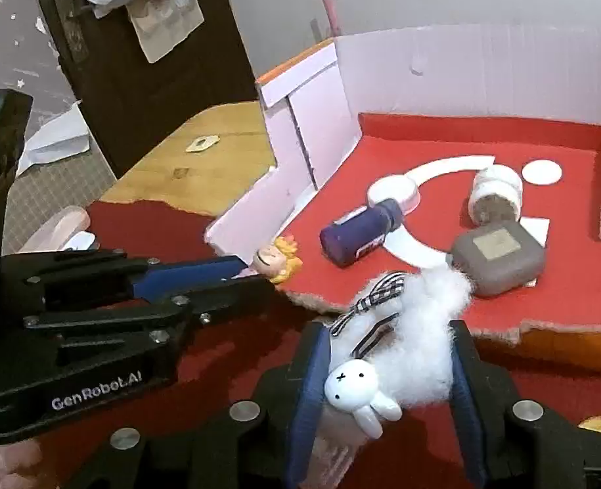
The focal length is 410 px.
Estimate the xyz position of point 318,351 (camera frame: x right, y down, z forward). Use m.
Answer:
(0.004, 0.029, 0.106)

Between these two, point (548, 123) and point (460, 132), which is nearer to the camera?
point (548, 123)

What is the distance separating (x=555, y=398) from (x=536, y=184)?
17.2 centimetres

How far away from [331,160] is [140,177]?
12.45 inches

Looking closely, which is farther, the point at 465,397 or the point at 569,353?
the point at 569,353

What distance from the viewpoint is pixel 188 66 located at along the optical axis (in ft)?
4.86

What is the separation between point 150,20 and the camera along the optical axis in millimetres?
1251

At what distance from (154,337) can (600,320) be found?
201 millimetres

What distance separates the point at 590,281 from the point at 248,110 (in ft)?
1.75

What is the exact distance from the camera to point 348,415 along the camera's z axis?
110 millimetres

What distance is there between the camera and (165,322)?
0.466 feet

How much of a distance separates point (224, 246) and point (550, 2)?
4.051ft

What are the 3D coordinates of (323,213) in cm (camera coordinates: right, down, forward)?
(1.8, -2.4, 32.1)

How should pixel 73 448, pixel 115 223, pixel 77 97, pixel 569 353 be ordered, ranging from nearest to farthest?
pixel 569 353 < pixel 73 448 < pixel 115 223 < pixel 77 97

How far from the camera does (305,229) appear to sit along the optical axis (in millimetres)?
315

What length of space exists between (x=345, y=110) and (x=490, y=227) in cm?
20.3

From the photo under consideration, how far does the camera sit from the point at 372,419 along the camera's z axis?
4.25 inches

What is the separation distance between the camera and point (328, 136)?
35.8 centimetres

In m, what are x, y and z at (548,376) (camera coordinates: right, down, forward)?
(0.119, 0.068, 0.165)

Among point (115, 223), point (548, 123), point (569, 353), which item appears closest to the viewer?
point (569, 353)

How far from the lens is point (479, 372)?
0.09m

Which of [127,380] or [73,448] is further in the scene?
[73,448]

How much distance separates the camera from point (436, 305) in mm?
119
